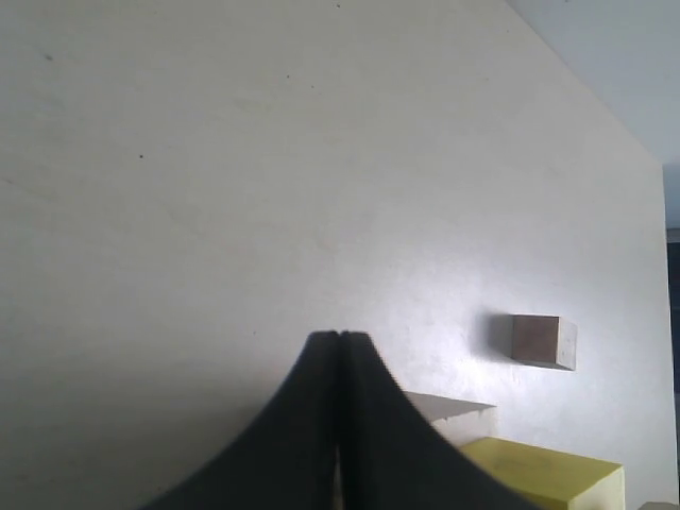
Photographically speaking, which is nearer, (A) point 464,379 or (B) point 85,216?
(B) point 85,216

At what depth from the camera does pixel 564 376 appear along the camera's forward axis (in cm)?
53.5

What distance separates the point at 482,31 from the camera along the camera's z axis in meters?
0.468

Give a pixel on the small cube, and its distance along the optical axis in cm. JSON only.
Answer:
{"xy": [543, 340], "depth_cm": 44.1}

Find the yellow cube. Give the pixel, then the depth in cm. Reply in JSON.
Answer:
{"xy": [553, 478], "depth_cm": 19.4}

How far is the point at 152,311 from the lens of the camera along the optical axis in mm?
220

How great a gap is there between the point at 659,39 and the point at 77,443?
0.610m

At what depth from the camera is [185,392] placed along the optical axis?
0.228 m

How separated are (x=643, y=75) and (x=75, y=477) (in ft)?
2.194

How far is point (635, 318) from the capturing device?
73.6 cm

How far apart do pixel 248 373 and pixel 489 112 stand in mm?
326

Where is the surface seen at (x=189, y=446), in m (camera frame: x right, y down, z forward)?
(-0.064, 0.093, 0.227)

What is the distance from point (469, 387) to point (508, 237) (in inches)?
5.65

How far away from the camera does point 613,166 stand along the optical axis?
721 millimetres

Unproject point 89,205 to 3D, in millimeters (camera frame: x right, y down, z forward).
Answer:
(-96, -10, 205)

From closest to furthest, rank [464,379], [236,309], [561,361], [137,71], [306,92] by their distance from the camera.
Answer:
[137,71] → [236,309] → [306,92] → [464,379] → [561,361]

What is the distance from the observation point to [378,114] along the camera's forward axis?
34.6 cm

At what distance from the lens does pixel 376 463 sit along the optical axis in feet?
0.223

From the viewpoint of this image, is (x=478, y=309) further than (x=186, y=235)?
Yes
